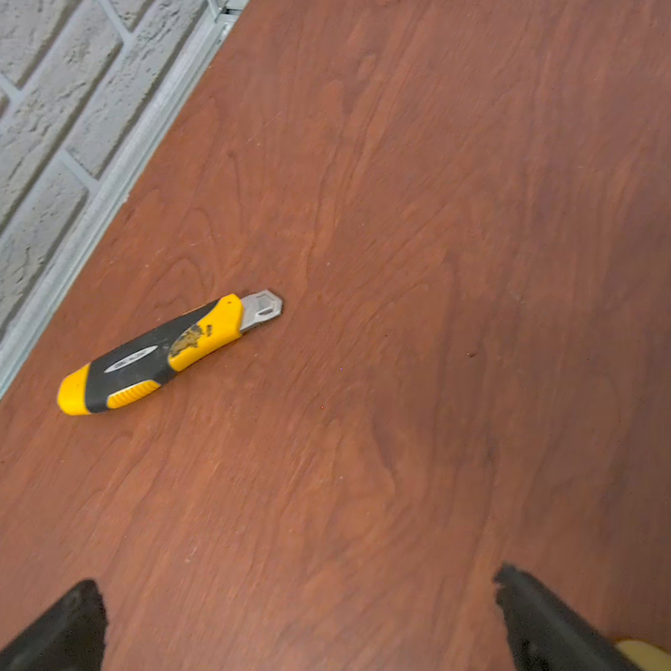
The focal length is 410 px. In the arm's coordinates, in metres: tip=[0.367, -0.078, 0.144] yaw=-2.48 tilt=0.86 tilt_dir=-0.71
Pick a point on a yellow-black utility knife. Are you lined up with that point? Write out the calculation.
Yellow-black utility knife: at (168, 354)
Going straight down, the gripper lands at: (366, 554)
Error right in the picture ~ -0.121 m
Error up in the picture ~ 0.112 m
Picture right, in the arm's axes = (cos(yaw), sin(yaw)) = (cos(-2.48), sin(-2.48)) = (-0.789, -0.614)
Picture up, in the arm's axes = (-sin(yaw), cos(yaw)) = (0.614, -0.789)
Move = error right * picture right + error up * picture up = -0.121 * (-0.789, -0.614) + 0.112 * (0.614, -0.789) = (0.164, -0.014) m
Goal = tip + move = (0.367, -0.078) + (0.164, -0.014) = (0.531, -0.092) m
Length of the move = sqrt(0.164**2 + (-0.014)**2) = 0.165 m
Lined up (within 0.02 m)? 0.165 >= 0.02, so no
